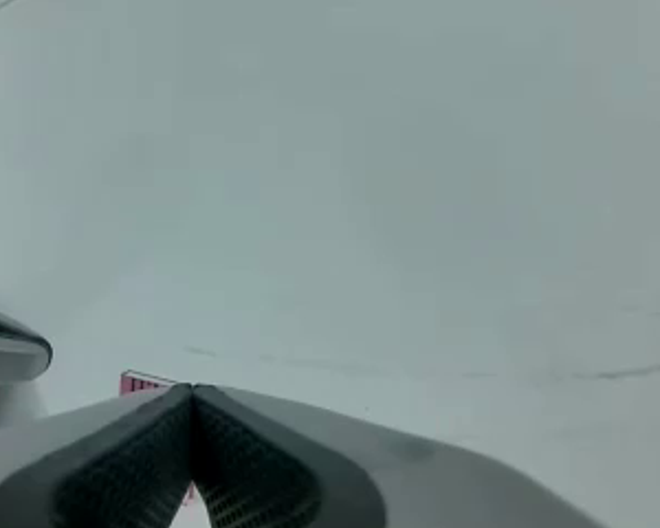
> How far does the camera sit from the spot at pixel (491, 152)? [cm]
57.2cm
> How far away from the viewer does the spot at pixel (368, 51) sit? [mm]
578mm
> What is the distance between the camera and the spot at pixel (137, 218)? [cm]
57.4cm
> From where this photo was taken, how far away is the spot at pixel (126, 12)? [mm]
584mm
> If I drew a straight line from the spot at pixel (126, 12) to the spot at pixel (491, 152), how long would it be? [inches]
34.4in
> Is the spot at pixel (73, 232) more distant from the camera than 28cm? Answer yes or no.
yes
